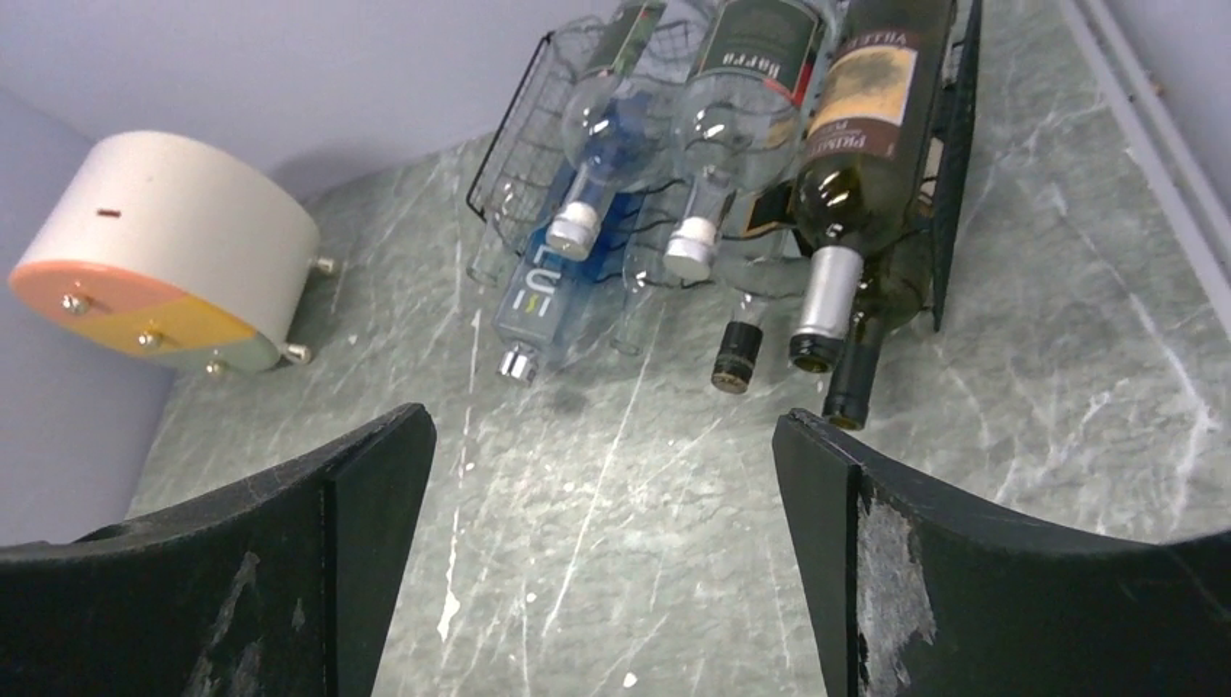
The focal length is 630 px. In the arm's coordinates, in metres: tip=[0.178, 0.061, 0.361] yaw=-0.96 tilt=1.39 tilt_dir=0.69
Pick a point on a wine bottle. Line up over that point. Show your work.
Wine bottle: pixel (613, 122)
Going straight down, the gripper lands at: (819, 598)
Offset right in the picture ≈ -0.075 m
Offset up in the picture ≈ 0.304 m
Picture right, in the arm's axes = (cos(yaw), sin(yaw)) = (cos(-0.96), sin(-0.96)) = (0.574, -0.819)
Picture up, in the arm's axes = (-sin(yaw), cos(yaw)) = (0.819, 0.574)
Move = offset right × picture right + offset up × picture up = -0.075 × (0.574, -0.819) + 0.304 × (0.819, 0.574) = (0.206, 0.236) m
Goal = tip + move = (0.178, 0.061) + (0.206, 0.236) = (0.384, 0.297) m
Length of the move = √(0.206² + 0.236²) = 0.313 m
Already lined up (within 0.02 m)? 0.313 ≥ 0.02, so no
